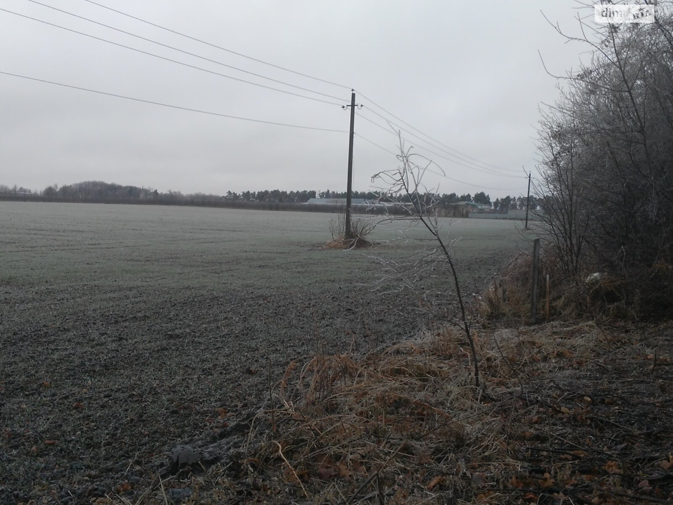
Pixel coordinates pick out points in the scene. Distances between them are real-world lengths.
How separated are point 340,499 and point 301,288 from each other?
392 inches

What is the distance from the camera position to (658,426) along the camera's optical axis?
390 centimetres

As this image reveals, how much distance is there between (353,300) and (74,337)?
540 cm

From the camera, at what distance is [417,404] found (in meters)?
4.65

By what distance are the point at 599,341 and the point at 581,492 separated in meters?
4.09

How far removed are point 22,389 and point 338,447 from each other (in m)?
3.36

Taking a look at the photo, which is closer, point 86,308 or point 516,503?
point 516,503

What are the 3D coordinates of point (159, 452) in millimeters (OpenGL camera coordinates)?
(-1287, -1452, -4168)

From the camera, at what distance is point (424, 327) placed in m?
7.14

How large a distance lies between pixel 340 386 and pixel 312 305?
5726 mm

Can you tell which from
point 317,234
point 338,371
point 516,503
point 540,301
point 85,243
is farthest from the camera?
point 317,234

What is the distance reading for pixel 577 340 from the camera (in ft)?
22.4

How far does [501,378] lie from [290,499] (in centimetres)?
268

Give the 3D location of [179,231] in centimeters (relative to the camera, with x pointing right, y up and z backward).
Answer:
(-982, 133, -3588)

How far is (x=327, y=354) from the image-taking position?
658cm

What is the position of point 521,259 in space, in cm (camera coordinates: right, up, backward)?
(367, -15, -1141)

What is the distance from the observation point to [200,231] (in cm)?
3669

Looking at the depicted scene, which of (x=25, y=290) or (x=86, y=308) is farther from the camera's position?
(x=25, y=290)

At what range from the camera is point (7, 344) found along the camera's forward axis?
280 inches

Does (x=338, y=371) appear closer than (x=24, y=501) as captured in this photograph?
No

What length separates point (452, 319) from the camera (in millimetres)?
8133

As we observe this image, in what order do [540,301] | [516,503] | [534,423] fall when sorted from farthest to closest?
[540,301]
[534,423]
[516,503]

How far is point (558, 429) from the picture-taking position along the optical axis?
13.1 feet
